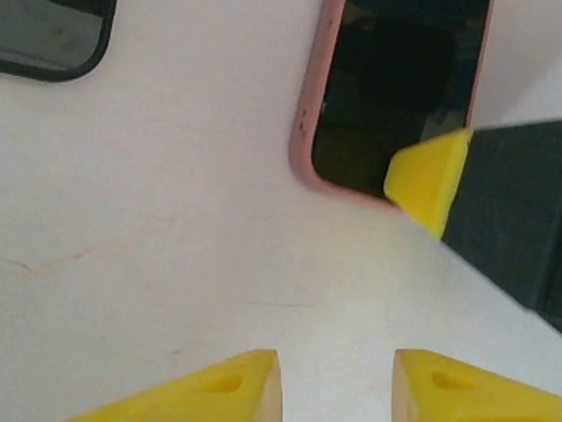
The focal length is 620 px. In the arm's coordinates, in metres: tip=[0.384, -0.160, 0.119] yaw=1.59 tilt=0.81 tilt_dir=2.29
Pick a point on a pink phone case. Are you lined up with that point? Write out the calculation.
Pink phone case: pixel (329, 26)
Going straight down, the gripper lands at: (110, 286)
Error right in the image: about 0.071 m
Error up in the image: about 0.080 m
Image right, in the arm's axes = (cos(yaw), sin(yaw)) = (cos(1.59), sin(1.59)) = (-0.019, 1.000)
Image up, in the arm's axes = (-sin(yaw), cos(yaw)) = (-1.000, -0.019)
Move = error right * image right + error up * image up = 0.071 * (-0.019, 1.000) + 0.080 * (-1.000, -0.019) = (-0.081, 0.069) m
New position = tip + move = (0.384, -0.160) + (-0.081, 0.069) = (0.303, -0.091) m
Distance to move = sqrt((-0.081)^2 + 0.069^2) = 0.106 m
Lined up (within 0.02 m)? 0.106 >= 0.02, so no
